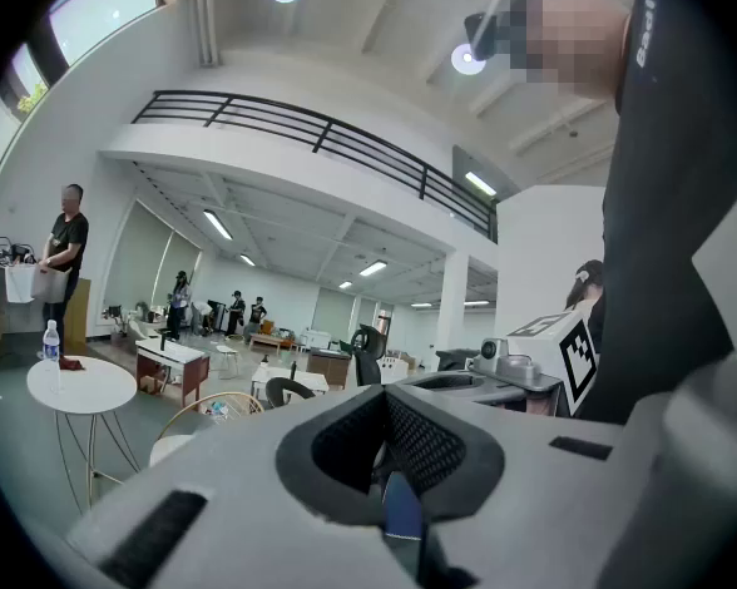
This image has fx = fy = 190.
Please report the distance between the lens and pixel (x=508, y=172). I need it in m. 3.20
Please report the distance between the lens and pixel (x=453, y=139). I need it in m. 2.86
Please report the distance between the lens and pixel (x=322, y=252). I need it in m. 4.32
